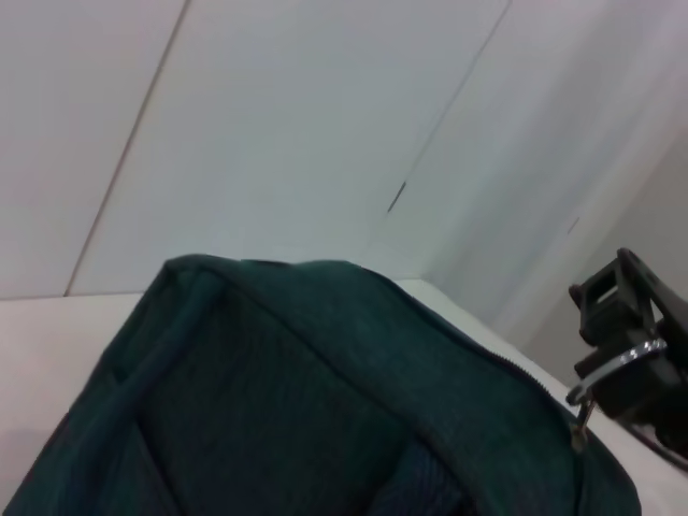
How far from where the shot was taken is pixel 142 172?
1.574 feet

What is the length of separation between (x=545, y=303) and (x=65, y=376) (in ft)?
4.815

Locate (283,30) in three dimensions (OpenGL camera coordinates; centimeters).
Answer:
(-4.0, 17.3, -49.2)

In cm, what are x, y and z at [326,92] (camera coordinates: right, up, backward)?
(-0.9, 14.6, -57.0)

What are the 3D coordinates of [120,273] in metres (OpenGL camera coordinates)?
(-0.173, -0.010, -0.527)

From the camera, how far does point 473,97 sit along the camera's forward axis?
758 mm

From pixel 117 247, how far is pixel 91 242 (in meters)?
0.025

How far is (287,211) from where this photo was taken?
0.635 metres

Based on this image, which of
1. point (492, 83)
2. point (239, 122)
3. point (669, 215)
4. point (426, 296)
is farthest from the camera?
point (669, 215)

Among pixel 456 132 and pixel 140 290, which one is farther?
pixel 456 132

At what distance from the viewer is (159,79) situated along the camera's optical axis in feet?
1.450

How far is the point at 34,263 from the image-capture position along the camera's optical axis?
0.463m

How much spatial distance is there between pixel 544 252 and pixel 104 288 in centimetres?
106.3

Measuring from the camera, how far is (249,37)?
474 mm

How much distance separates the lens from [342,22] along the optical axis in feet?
1.742

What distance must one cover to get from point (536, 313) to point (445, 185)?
95.1 cm

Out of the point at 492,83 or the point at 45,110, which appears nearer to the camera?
the point at 45,110

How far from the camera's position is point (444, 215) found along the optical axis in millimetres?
903

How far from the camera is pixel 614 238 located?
5.769ft

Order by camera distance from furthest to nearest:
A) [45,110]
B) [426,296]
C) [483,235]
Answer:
[483,235], [426,296], [45,110]

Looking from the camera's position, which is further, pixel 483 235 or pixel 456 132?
pixel 483 235

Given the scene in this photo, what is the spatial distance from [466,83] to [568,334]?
1.265 m

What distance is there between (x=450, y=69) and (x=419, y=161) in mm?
115
